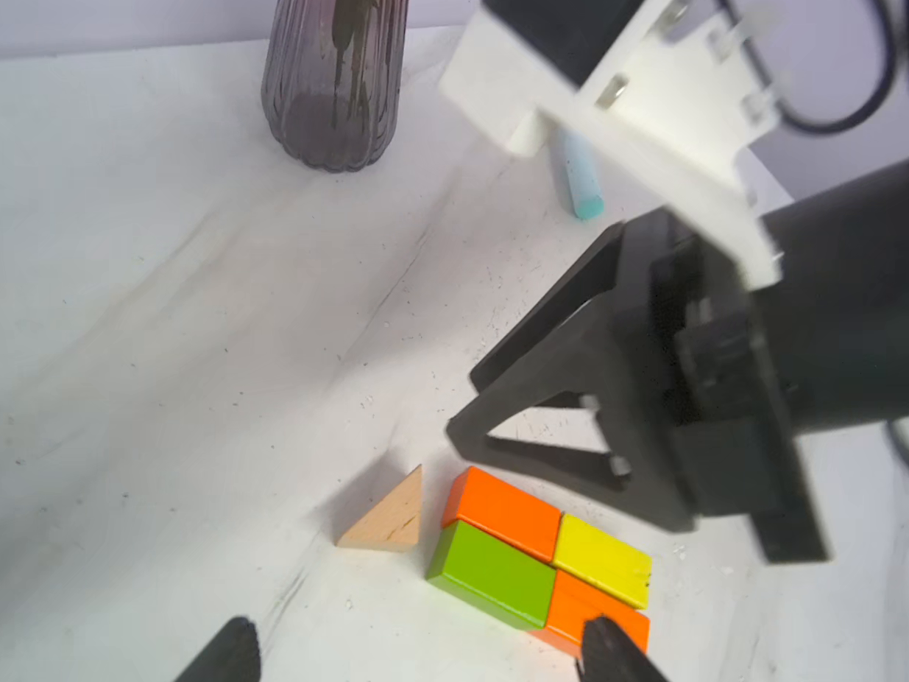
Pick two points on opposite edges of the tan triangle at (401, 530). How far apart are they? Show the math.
Real span ≈ 2.8 cm
Opposite edges: (377, 503), (415, 545)
Span in pixels = √((415 − 377)² + (545 − 503)²) = 57 px
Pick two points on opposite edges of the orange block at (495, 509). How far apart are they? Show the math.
Real span ≈ 6.5 cm
Opposite edges: (450, 494), (558, 532)
Span in pixels = √((558 − 450)² + (532 − 494)²) = 114 px
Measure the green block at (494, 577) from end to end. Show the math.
Real span ≈ 6.6 cm
Opposite edges: (437, 547), (549, 606)
Span in pixels = √((549 − 437)² + (606 − 547)²) = 127 px
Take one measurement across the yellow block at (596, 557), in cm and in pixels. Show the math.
Real span ≈ 6.0 cm
Opposite edges: (557, 537), (648, 584)
Span in pixels = √((648 − 557)² + (584 − 537)²) = 102 px
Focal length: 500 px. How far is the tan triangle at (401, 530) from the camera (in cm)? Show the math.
Distance = focal length × real span / span in pixels = 500 × 2.8 / 57 = 24.6 cm
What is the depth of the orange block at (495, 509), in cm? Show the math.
Distance = focal length × real span / span in pixels = 500 × 6.5 / 114 = 28.5 cm
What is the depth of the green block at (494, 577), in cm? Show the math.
Distance = focal length × real span / span in pixels = 500 × 6.6 / 127 = 26.0 cm
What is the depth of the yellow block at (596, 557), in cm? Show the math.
Distance = focal length × real span / span in pixels = 500 × 6.0 / 102 = 29.4 cm
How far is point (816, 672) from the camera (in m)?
0.33
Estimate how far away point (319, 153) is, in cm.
36.8
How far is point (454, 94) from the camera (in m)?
0.12
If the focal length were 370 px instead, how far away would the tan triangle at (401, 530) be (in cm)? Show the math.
Distance = focal length × real span / span in pixels = 370 × 2.8 / 57 = 18.2 cm
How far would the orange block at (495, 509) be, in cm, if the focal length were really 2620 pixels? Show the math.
Distance = focal length × real span / span in pixels = 2620 × 6.5 / 114 = 149.4 cm
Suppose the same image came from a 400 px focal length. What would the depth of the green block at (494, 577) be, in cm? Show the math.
Distance = focal length × real span / span in pixels = 400 × 6.6 / 127 = 20.8 cm
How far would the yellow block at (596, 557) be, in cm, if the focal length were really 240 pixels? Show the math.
Distance = focal length × real span / span in pixels = 240 × 6.0 / 102 = 14.1 cm
